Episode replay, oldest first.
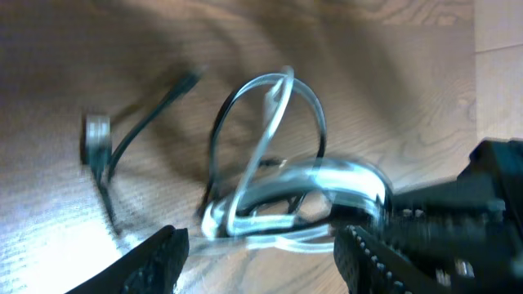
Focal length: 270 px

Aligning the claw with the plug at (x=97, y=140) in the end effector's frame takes 97 mm to the left and 7 mm up.
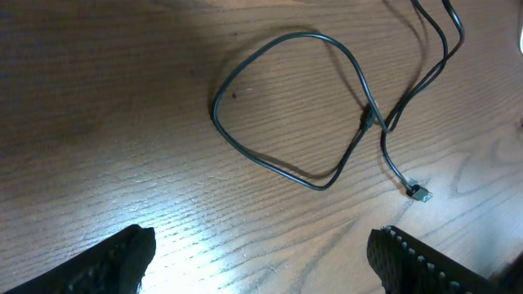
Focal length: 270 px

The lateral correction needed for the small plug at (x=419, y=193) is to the right.
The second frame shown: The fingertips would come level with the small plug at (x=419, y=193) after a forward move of 148 mm.
